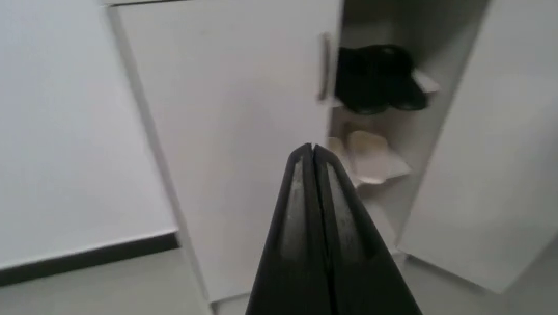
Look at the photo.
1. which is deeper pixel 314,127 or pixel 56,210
pixel 56,210
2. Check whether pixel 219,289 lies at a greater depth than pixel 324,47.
yes
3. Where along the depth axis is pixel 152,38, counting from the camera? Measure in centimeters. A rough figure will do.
~32 centimeters
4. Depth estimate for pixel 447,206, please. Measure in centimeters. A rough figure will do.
~62 centimeters
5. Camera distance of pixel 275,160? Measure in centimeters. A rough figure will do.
~46 centimeters
